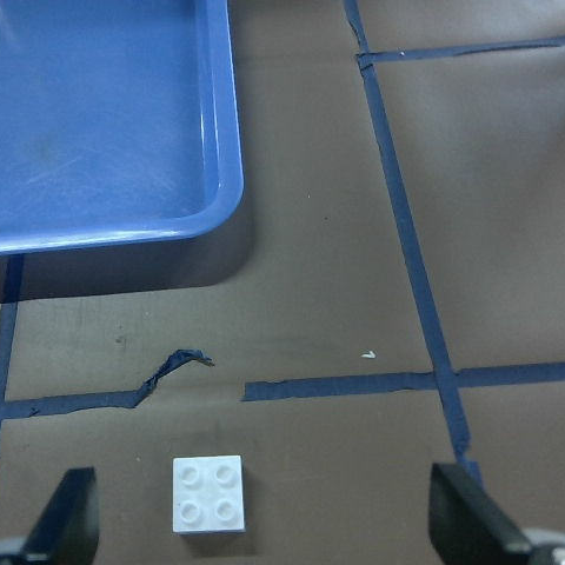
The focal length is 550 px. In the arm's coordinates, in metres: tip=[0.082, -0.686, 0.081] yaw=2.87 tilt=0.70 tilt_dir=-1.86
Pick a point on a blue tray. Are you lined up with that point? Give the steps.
Blue tray: pixel (12, 126)
Going straight down, the gripper lands at: (250, 529)
Gap right in the picture ~ -0.141 m
Gap up in the picture ~ 0.240 m
Picture right, in the arm's axes = (cos(yaw), sin(yaw)) = (cos(2.87), sin(2.87)) = (-0.963, 0.268)
Picture up, in the arm's axes = (-sin(yaw), cos(yaw)) = (-0.268, -0.963)
Move = gap right * picture right + gap up * picture up = -0.141 * (-0.963, 0.268) + 0.240 * (-0.268, -0.963) = (0.071, -0.269) m
Target = tip + move = (0.082, -0.686) + (0.071, -0.269) = (0.153, -0.955) m
Distance to move = sqrt(0.071**2 + (-0.269)**2) = 0.278 m
Lined up (within 0.02 m)? 0.278 >= 0.02, so no
